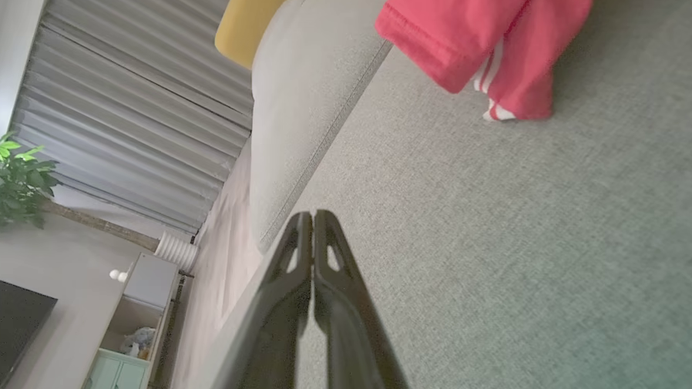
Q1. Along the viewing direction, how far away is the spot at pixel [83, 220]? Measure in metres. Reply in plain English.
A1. The camera depth at the spot at pixel [83, 220] is 3.101 metres.

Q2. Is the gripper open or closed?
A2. The gripper looks closed, with its fingertips together.

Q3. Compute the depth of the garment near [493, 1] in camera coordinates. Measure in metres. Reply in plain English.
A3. The photo places the garment near [493, 1] at a depth of 0.172 metres.

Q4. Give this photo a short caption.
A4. Gripper over a grey sofa with red fabric

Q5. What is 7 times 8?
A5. It's 56

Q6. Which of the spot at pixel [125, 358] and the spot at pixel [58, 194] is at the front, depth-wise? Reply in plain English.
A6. Measured from the camera, the closer of the spot at pixel [125, 358] and the spot at pixel [58, 194] is the spot at pixel [125, 358].

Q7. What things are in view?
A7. A grey sofa, a red cloth item, a yellow cushion, grey curtains, a green plant, a cabinet, a dark screen and a black gripper are in view.

